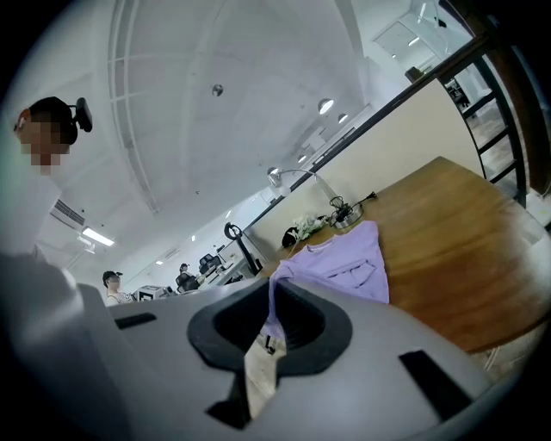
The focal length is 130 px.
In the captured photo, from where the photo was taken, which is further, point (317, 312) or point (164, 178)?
point (164, 178)

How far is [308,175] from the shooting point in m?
0.687

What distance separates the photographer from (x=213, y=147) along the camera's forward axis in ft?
10.610

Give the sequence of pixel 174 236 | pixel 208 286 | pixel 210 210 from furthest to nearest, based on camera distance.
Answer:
pixel 210 210
pixel 174 236
pixel 208 286

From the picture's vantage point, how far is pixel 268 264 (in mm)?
777

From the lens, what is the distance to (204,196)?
4109mm

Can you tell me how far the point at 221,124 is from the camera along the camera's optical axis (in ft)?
9.026

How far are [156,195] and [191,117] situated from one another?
2417 mm

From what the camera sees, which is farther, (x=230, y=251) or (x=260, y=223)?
(x=230, y=251)

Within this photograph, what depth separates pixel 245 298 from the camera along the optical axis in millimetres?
74

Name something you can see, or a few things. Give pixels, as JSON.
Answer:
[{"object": "white care label", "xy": [259, 371]}]

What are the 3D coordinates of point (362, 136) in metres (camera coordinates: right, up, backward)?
(0.366, 0.327, -0.435)

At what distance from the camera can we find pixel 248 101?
8.315 ft

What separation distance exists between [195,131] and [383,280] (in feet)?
12.074

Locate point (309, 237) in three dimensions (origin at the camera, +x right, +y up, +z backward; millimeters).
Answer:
(189, -123, -684)

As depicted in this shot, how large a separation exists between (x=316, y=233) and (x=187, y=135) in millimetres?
3413

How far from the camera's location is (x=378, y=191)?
49.3 cm

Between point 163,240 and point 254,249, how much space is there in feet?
11.931
